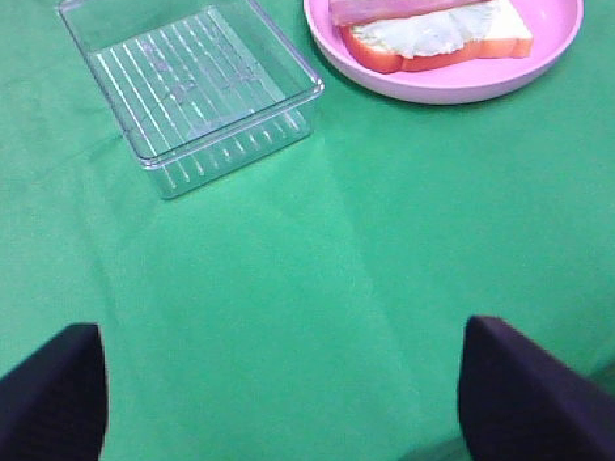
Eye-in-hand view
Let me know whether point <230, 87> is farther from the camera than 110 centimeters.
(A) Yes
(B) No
B
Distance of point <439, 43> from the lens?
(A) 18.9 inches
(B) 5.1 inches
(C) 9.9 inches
A
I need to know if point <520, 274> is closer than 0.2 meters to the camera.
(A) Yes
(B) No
B
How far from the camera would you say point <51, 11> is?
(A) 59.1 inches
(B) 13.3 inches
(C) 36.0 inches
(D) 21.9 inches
D
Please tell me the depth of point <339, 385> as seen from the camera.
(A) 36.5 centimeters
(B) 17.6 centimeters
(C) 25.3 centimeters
A
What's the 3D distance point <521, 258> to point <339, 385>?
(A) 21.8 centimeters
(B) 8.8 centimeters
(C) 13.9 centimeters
C
